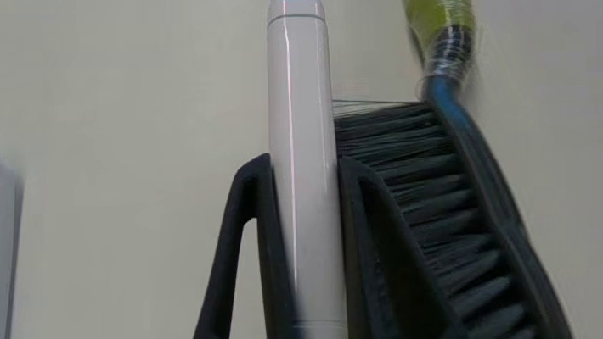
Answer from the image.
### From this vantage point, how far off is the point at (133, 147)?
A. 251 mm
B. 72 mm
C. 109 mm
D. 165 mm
A.

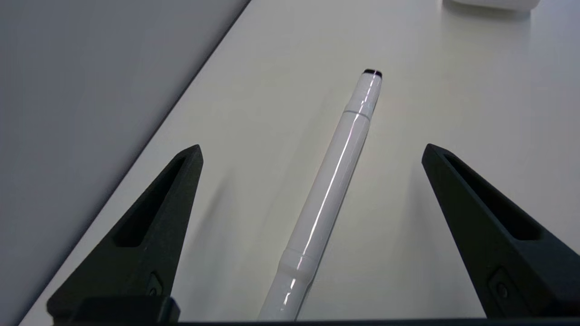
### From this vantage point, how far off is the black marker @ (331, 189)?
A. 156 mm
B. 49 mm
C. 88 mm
A.

